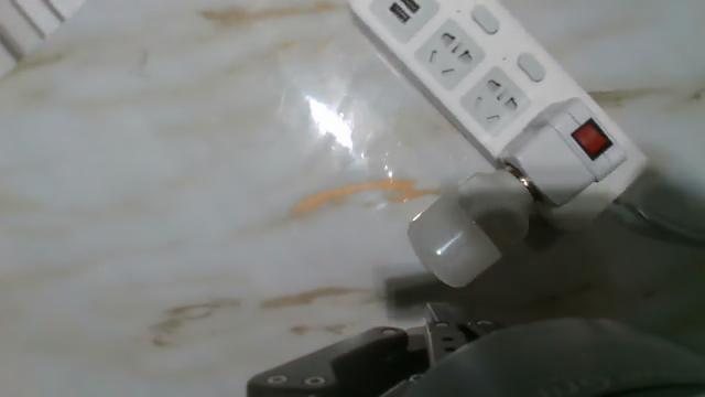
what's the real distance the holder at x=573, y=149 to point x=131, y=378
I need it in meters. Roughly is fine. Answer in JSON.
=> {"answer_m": 0.35}
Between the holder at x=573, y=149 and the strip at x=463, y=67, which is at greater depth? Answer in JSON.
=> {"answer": "strip"}
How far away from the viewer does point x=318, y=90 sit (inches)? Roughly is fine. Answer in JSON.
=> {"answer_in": 14}
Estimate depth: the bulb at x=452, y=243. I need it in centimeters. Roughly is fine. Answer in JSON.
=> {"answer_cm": 27}
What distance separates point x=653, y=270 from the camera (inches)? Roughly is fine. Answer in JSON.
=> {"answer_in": 14}
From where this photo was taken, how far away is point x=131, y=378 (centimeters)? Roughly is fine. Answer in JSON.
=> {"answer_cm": 38}
